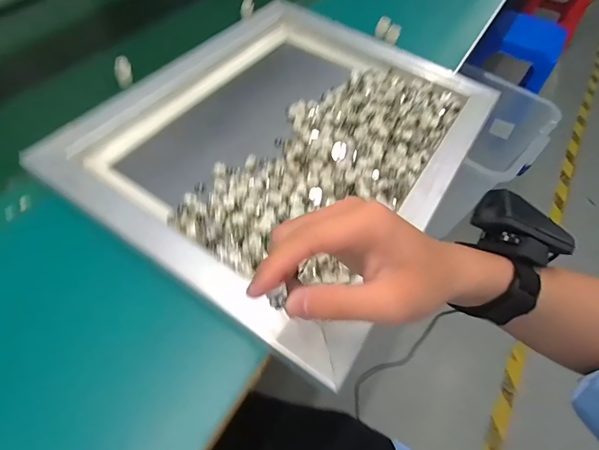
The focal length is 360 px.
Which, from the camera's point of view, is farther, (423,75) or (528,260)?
(423,75)

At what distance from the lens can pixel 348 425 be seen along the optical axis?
536mm

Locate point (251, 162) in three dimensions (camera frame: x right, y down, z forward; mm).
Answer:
(-60, -77, 437)

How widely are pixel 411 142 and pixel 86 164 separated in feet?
1.315

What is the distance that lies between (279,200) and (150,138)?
0.196m

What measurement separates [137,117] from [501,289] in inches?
17.46

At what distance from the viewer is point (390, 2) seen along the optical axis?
4.570ft

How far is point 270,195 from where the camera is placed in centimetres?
40.2

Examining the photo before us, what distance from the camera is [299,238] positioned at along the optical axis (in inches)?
7.84

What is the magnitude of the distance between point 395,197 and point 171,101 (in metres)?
0.322

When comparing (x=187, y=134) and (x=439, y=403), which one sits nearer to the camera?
(x=187, y=134)

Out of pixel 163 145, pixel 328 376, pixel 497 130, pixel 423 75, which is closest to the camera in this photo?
pixel 328 376

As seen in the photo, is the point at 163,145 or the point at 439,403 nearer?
the point at 163,145

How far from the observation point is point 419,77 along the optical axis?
0.580 metres

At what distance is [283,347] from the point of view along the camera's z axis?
0.312 metres

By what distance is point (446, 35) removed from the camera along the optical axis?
130.3 centimetres

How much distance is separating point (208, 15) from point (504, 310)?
1245 mm

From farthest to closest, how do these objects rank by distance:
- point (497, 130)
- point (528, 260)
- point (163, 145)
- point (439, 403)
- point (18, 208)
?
point (497, 130), point (439, 403), point (163, 145), point (18, 208), point (528, 260)

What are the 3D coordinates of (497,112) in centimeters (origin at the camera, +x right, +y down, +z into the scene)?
(72.8, -41.4, 137.5)

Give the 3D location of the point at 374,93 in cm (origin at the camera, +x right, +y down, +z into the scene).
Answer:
(11.0, -19.4, 53.8)

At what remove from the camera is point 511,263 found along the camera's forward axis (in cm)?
26.0

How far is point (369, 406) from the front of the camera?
41.73 inches

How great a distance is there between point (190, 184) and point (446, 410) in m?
1.056
